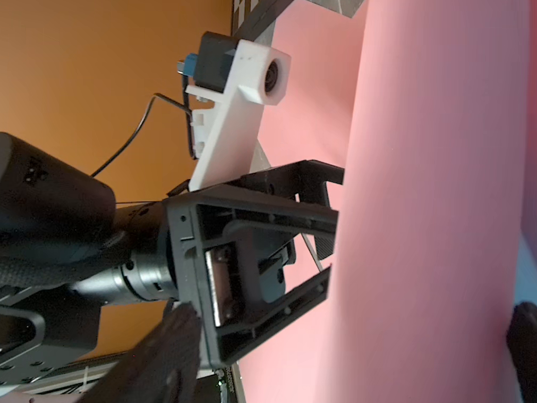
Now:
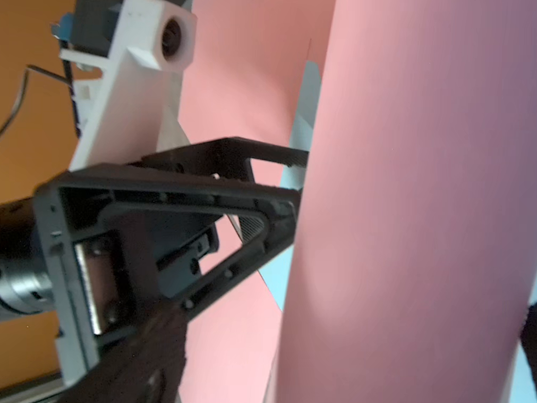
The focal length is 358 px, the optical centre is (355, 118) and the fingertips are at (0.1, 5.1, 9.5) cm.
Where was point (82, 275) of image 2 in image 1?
[209, 277]
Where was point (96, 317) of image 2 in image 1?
[217, 312]
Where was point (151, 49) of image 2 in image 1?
[257, 87]
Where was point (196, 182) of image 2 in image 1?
[295, 207]
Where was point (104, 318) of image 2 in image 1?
[223, 314]
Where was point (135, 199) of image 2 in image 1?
[250, 218]
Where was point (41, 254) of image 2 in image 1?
[168, 253]
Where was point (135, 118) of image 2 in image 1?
[238, 143]
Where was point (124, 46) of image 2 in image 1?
[236, 84]
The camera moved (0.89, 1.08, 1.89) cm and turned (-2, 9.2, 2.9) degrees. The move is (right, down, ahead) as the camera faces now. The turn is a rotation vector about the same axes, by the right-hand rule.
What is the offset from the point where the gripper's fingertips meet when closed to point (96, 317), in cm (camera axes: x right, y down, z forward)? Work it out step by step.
Match in image 1: (217, 312)
Lens distortion: small
With the camera's turn undone = (217, 312) rotated by (2, -9.2, -2.9) degrees = (160, 319)
Parallax in x = 160 - 96 = 64 px
Pixels from centre = 160 - 355 = -195 px
Depth = (focal length * move right - pixels from centre * move ahead) / parallax = (358 * 0.89 - (-195) * 1.89) / 64 = (318.62 - (-368.55)) / 64 = 687.17 / 64 = 10.7 cm
Right of the camera ≈ -7.7 cm
Down from the camera ≈ 5.5 cm
Offset = (right, down, depth) - fingertips = (-7.7, 5.5, 10.7) - (0.1, 5.1, 9.5) = (-7.8, 0.4, 1.2) cm
If I closed now, would that point be between the fingertips? no
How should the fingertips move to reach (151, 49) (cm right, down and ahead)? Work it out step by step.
Match in image 1: (257, 87)
Lens distortion: small
With the camera's turn undone = (257, 87) rotated by (2, -9.2, -2.9) degrees = (189, 79)
Parallax in x = 189 - 151 = 38 px
Pixels from centre = 189 - 355 = -166 px
Depth = (focal length * move right - pixels from centre * move ahead) / parallax = (358 * 0.89 - (-166) * 1.89) / 38 = (318.62 - (-313.74)) / 38 = 632.36 / 38 = 16.6 cm
Right of the camera ≈ -9.4 cm
Down from the camera ≈ -3.0 cm
Offset = (right, down, depth) - fingertips = (-9.4, -3.0, 16.6) - (0.1, 5.1, 9.5) = (-9.5, -8.1, 7.1) cm
If I closed now, would that point be between the fingertips? no
